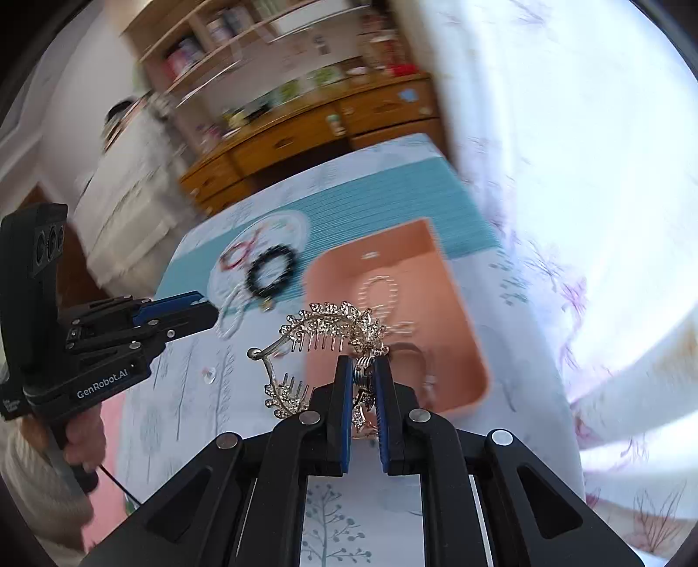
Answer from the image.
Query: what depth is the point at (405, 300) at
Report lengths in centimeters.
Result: 25.8 centimeters
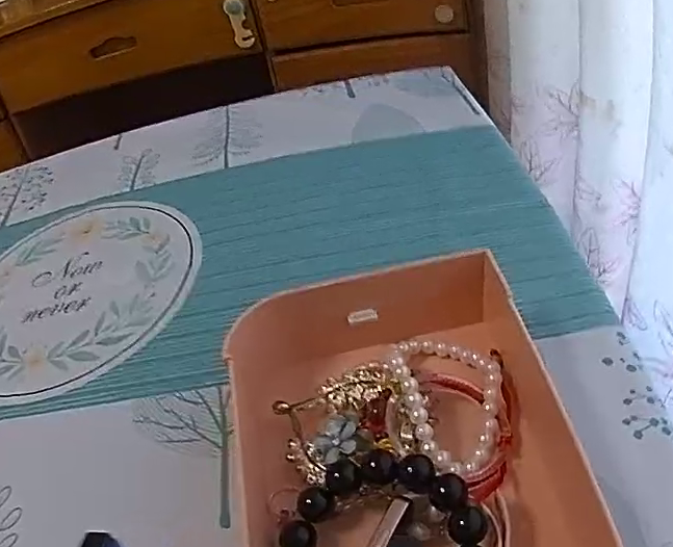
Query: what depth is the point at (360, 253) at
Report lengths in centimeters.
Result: 39.6 centimeters
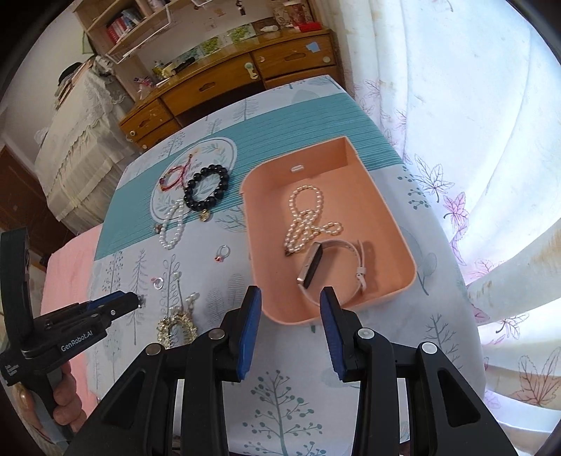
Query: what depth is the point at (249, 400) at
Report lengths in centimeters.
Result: 17.2 centimeters
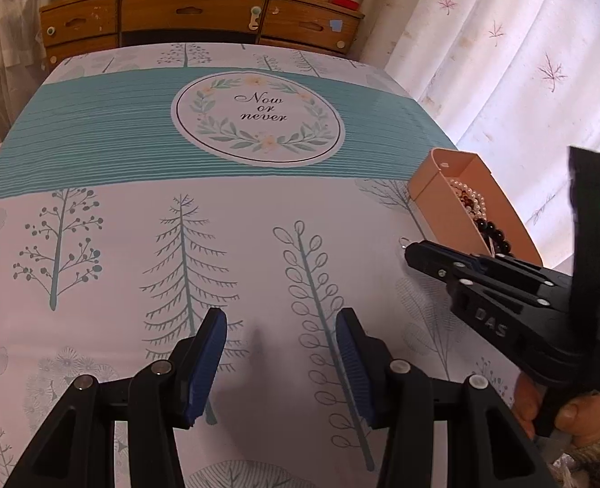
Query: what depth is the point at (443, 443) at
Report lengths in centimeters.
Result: 15.2 centimeters
